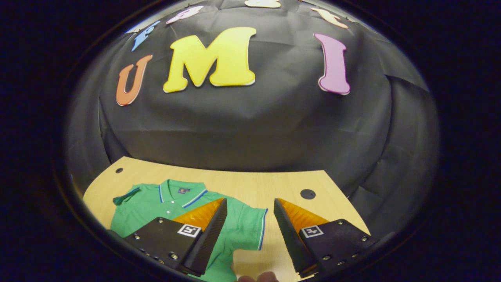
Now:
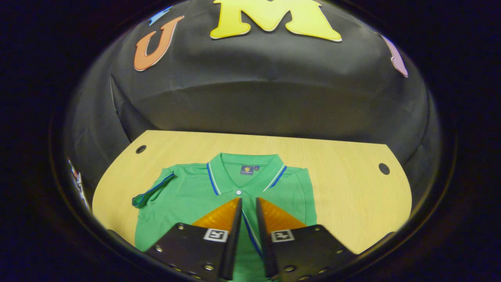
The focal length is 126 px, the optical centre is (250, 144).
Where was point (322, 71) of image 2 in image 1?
[234, 118]
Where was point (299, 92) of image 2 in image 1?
[218, 136]
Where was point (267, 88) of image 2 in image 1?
[197, 134]
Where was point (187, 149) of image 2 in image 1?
[149, 175]
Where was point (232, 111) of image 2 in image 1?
[178, 150]
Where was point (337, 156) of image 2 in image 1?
[254, 184]
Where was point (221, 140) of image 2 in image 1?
[172, 170]
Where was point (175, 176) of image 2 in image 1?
[140, 190]
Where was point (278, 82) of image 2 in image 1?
[203, 130]
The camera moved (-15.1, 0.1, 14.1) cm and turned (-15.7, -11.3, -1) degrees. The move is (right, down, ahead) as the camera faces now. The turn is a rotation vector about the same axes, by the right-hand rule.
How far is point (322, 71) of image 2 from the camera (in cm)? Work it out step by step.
Same point in image 1: (234, 118)
Lens distortion: too large to triangulate
Estimated depth ≈ 22.3 cm
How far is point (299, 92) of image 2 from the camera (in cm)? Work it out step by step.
Same point in image 1: (218, 136)
Lens distortion: too large to triangulate
Estimated depth ≈ 28.1 cm
